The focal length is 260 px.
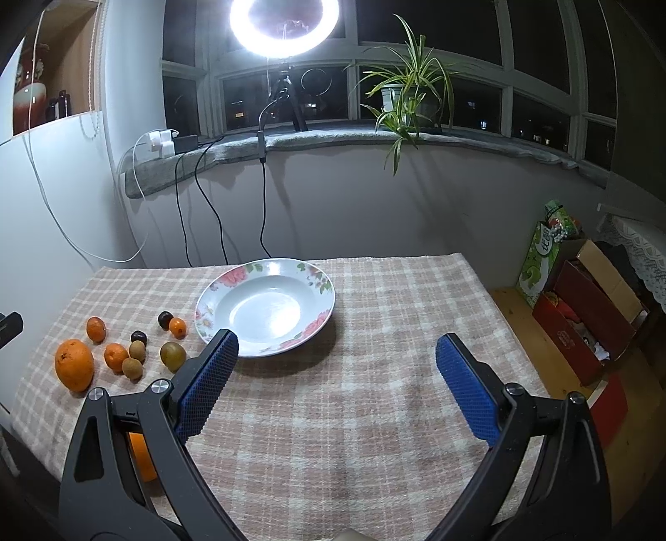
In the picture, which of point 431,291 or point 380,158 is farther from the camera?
point 380,158

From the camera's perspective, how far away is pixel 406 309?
32.0cm

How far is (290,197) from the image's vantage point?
0.547 meters

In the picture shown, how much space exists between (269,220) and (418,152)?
1.206ft

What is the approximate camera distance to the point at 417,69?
0.450 metres

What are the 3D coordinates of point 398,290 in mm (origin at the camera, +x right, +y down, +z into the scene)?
(89, 39, 353)

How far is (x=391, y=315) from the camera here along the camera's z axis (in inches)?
12.29

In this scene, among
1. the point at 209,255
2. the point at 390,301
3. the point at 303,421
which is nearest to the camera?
the point at 303,421

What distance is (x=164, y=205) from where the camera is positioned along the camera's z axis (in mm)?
537

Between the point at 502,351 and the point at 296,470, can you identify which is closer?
the point at 296,470

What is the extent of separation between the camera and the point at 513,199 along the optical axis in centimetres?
54.3

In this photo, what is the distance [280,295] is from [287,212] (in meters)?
0.276

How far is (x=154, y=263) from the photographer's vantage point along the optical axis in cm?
62.6

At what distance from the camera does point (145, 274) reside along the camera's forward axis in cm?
40.5

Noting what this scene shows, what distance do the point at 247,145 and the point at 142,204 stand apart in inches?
13.65

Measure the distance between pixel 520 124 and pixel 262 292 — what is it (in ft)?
5.384

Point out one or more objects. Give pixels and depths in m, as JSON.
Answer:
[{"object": "green-brown kiwi", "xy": [173, 356], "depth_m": 0.233}]

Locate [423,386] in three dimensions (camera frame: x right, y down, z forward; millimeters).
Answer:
(87, 122, 220)
